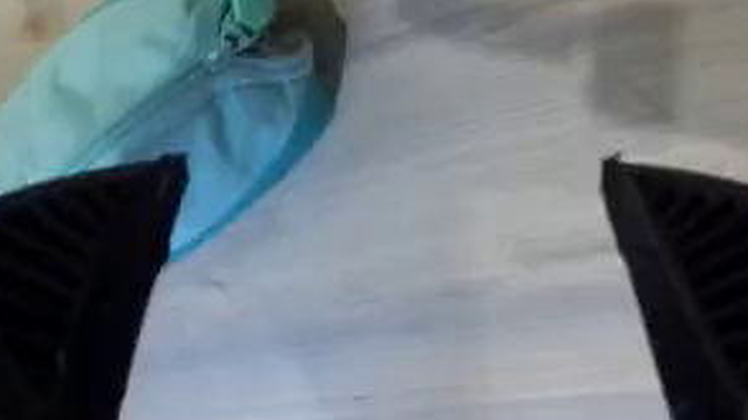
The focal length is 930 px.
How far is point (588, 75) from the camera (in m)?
0.306
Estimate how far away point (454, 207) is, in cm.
34.1
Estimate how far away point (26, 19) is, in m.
0.385
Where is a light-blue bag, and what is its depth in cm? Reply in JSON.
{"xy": [174, 80], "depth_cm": 28.5}
